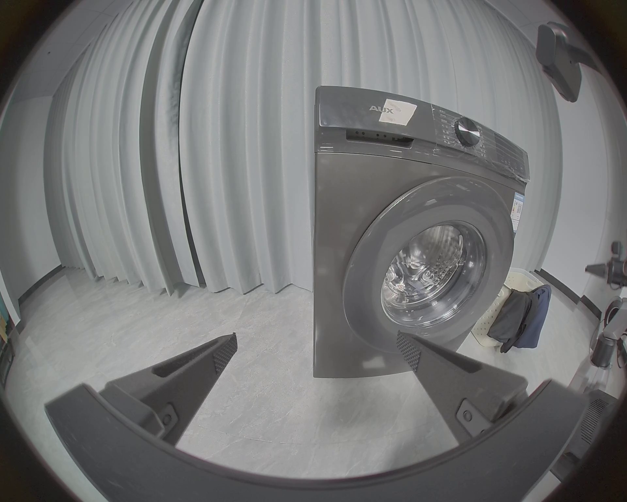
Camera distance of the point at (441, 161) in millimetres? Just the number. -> 245
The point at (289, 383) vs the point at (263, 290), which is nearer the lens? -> point at (289, 383)
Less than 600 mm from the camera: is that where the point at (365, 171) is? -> Yep
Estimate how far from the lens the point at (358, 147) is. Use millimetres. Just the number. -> 252
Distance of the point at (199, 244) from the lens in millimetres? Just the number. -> 858
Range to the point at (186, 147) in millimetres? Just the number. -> 647
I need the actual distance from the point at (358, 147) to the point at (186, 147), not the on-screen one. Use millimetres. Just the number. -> 881
